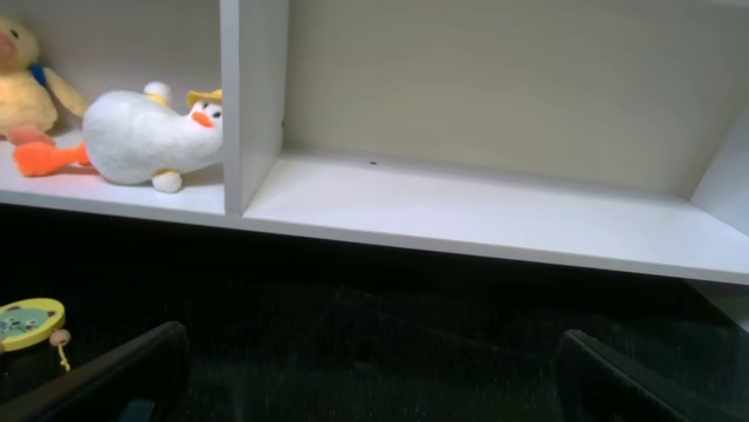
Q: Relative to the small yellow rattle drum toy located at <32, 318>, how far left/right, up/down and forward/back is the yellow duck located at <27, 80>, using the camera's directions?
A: left by 7.4 cm, up by 20.5 cm, forward by 7.8 cm
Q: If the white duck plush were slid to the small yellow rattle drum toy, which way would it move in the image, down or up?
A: down
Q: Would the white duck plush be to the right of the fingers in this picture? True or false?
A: false
